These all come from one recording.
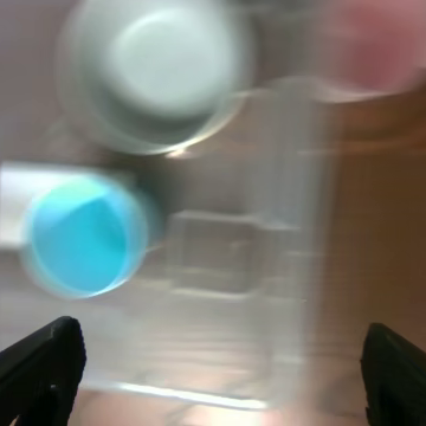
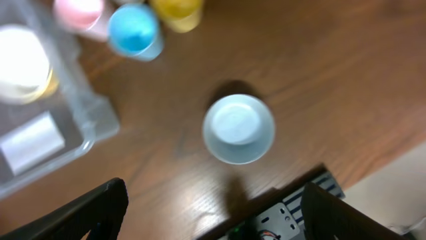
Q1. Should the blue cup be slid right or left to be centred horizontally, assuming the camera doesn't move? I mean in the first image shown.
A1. right

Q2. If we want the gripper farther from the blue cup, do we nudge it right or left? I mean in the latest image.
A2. right

